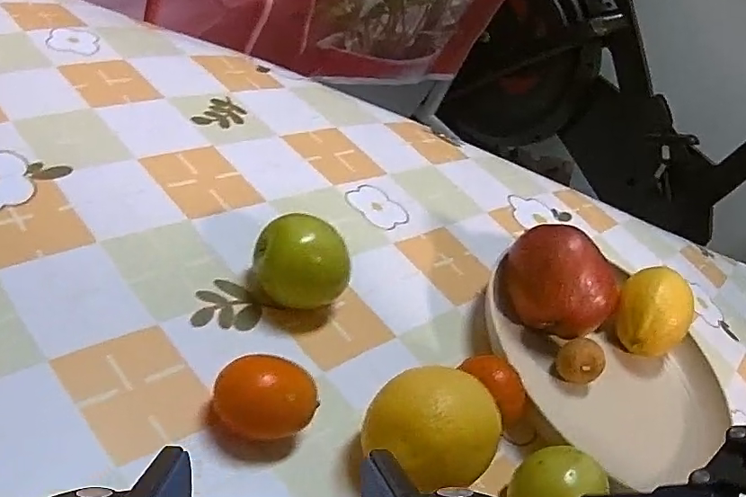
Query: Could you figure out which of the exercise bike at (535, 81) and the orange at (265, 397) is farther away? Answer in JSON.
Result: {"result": "exercise bike"}
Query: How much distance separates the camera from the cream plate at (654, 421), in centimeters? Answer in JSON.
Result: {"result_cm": 37}
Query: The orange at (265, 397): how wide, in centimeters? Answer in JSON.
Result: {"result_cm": 4}
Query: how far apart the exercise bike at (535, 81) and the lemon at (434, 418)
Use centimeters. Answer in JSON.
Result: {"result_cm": 132}
